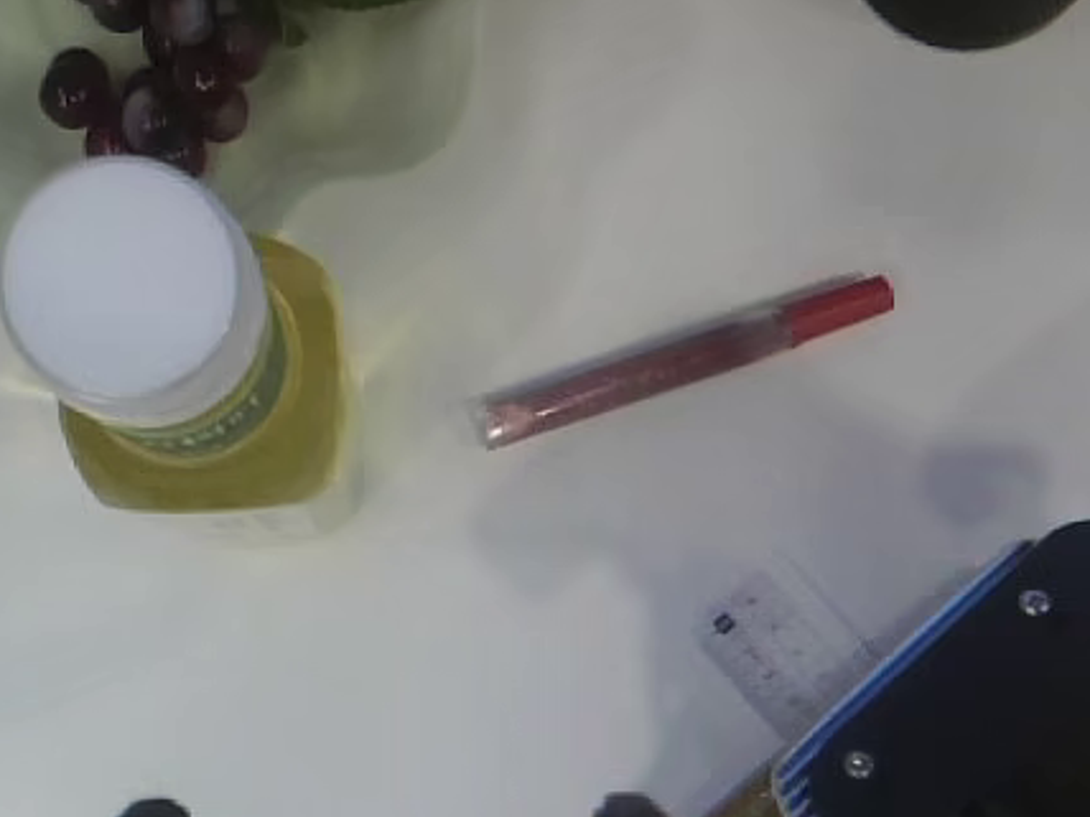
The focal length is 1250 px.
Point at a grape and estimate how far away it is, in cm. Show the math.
Pixel: (77, 97)
Edge pixels: (39, 100), (107, 78)
Size in pixels = sqrt((107 - 39)^2 + (100 - 78)^2) = 71 px
Physical size ≈ 2.2 cm
Distance from the camera = focal length * physical size / size in pixels = 1250 * 2.2 / 71 = 38.7 cm
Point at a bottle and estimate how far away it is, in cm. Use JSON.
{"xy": [179, 334], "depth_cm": 19.3}
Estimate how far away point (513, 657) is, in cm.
39.0
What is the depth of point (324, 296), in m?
0.269
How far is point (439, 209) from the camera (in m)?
0.399
